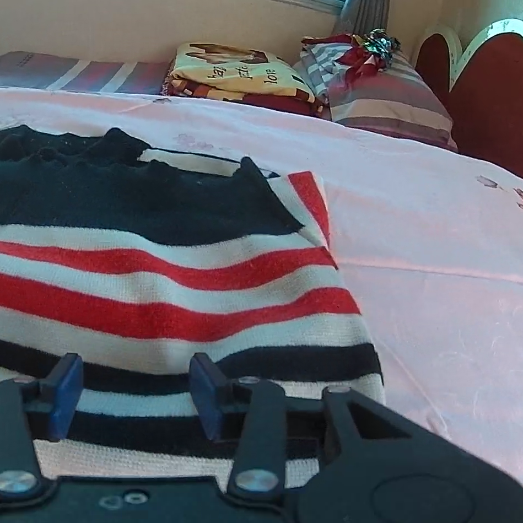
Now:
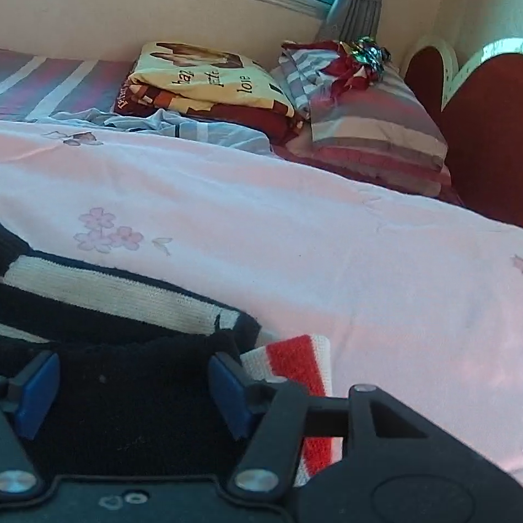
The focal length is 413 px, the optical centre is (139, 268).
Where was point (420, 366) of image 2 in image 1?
[389, 213]
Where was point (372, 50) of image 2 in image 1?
[382, 41]
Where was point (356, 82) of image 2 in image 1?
[366, 69]
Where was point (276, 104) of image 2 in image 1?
[299, 92]
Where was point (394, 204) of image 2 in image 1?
[379, 141]
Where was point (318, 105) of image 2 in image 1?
[335, 91]
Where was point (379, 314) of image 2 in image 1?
[361, 188]
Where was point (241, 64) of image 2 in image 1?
[266, 60]
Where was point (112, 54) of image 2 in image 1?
[149, 56]
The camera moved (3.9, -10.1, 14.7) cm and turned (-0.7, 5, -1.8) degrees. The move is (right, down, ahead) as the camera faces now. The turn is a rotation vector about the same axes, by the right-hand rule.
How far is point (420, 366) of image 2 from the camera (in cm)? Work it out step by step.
Match in image 1: (389, 213)
Lens distortion: too large to triangulate
Depth ≈ 18.6 cm
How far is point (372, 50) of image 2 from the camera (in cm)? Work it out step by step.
Match in image 1: (382, 41)
Lens distortion: too large to triangulate
Depth ≈ 108.5 cm
